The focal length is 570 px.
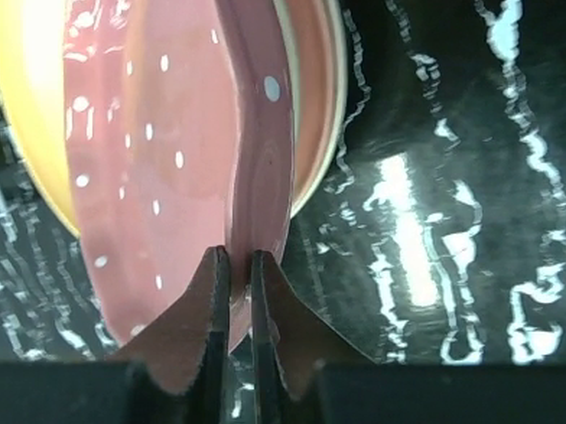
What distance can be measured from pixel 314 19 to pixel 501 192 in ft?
0.405

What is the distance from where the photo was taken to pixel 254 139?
145 millimetres

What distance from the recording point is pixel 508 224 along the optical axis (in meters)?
0.280

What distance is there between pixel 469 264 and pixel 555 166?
0.066 metres

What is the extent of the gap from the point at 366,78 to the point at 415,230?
0.276ft

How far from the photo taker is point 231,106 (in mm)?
143

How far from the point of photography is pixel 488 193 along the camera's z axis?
0.279 metres

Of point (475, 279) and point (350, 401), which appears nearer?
point (350, 401)

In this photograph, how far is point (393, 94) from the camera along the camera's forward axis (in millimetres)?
282

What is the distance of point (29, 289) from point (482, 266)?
405 millimetres

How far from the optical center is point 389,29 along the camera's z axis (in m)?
0.270

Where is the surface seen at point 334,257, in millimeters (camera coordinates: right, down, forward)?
(30, 27, 338)

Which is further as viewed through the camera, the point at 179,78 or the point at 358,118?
the point at 358,118

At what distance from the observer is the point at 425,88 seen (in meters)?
0.274

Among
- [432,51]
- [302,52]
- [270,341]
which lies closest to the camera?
[270,341]

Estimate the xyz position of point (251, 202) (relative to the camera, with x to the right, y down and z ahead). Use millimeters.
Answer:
(-8, -2, 146)

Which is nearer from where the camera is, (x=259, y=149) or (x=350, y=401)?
(x=350, y=401)

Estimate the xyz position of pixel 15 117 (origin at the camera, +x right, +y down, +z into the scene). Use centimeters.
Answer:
(-15.7, -5.5, 31.9)

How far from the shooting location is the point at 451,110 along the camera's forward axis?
0.891 feet

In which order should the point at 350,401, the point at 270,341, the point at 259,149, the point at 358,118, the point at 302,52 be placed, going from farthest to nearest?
the point at 358,118
the point at 302,52
the point at 259,149
the point at 270,341
the point at 350,401

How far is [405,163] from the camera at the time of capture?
0.293 m

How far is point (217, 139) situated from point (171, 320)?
65 millimetres
